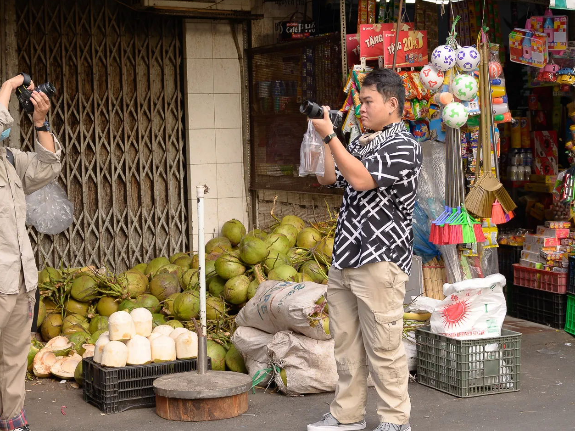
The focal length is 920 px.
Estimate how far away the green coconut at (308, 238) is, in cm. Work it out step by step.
Edge pixels: (296, 238), (321, 238)
True span ≈ 19.6 cm
Span in the image = 321 − 296 = 25 px
Distance from the camera = focal length × true span / span in the image = 920 × 19.6 / 25 = 721.3 cm
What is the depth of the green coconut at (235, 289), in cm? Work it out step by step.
Edge pixels: (238, 274), (238, 305)
True span ≈ 21.4 cm
Span in the image = 305 − 274 = 31 px
Distance from the camera = focal length × true span / span in the image = 920 × 21.4 / 31 = 635.1 cm
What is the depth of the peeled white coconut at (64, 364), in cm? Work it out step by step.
Edge pixels: (73, 353), (62, 378)
True span ≈ 17.9 cm
Span in the image = √((73 − 62)² + (378 − 353)²) = 27 px
Distance from the camera = focal length × true span / span in the image = 920 × 17.9 / 27 = 609.9 cm
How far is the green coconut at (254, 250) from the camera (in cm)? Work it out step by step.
Edge pixels: (239, 250), (269, 250)
True span ≈ 21.7 cm
Span in the image = 269 − 239 = 30 px
Distance from the camera = focal length × true span / span in the image = 920 × 21.7 / 30 = 665.5 cm
